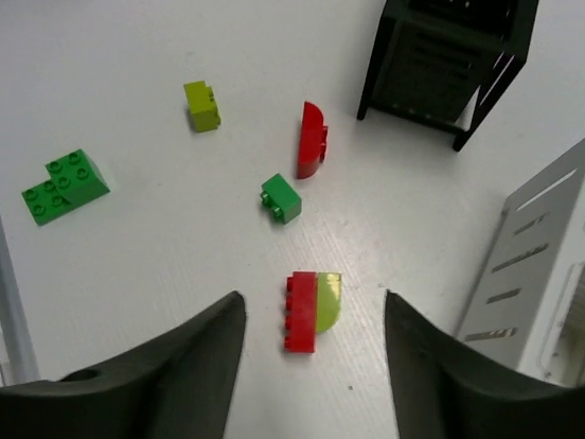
Q1. Turn this picture through a half turn: is the white container at [542, 287] then on the left or right of it?
A1. left

Q2. Would the white container at [542, 287] mostly fit inside a crop of the image's left half?
A2. no

